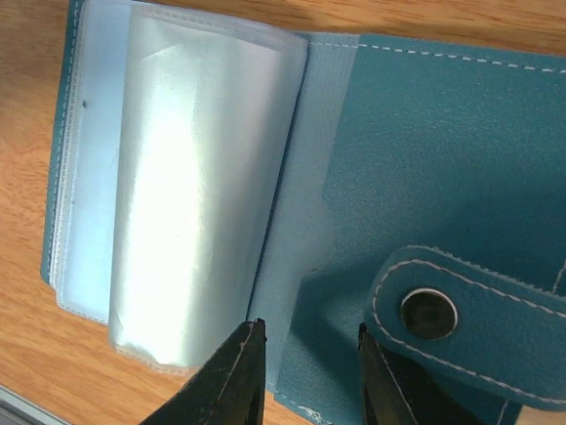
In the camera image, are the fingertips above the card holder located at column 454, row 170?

No.

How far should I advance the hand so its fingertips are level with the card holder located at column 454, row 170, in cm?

0.8 cm in the pointing direction.

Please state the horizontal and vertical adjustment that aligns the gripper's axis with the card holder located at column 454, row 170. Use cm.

Go 3.1 cm to the right and 4.3 cm up.

